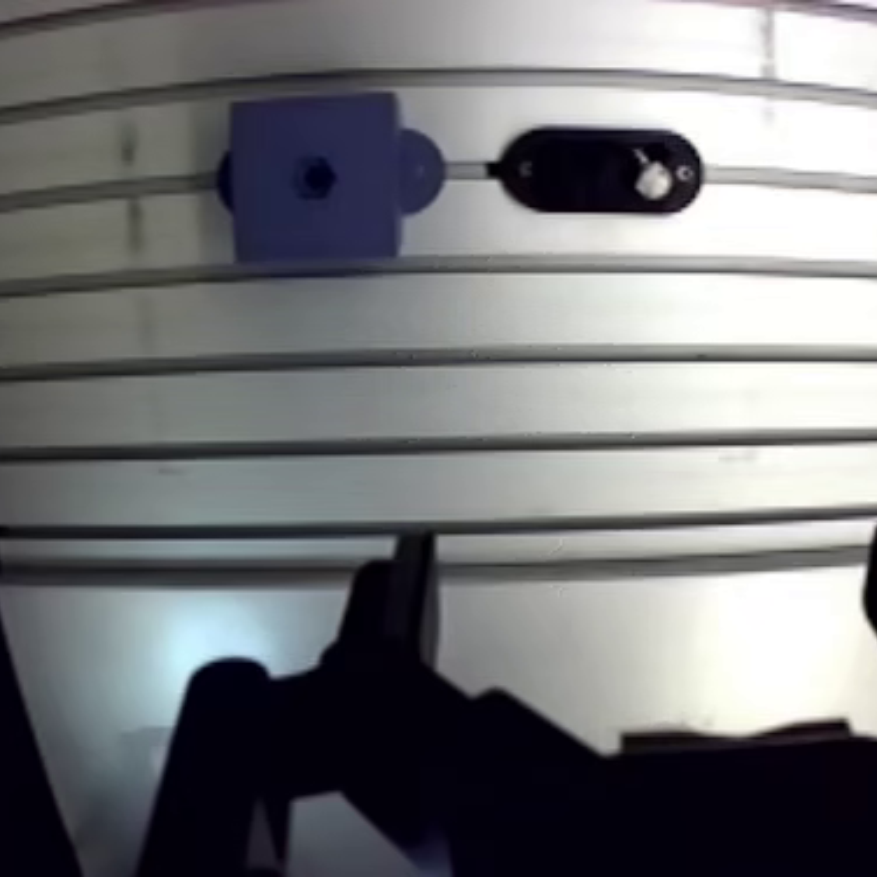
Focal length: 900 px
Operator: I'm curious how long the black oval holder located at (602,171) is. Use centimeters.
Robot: About 11.2 centimeters
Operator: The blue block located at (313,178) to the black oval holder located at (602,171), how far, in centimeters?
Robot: About 14.9 centimeters
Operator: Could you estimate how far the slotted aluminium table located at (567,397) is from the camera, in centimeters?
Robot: About 49.4 centimeters
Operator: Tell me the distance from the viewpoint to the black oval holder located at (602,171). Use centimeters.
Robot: About 44.3 centimeters
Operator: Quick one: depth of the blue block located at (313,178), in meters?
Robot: About 0.389 meters
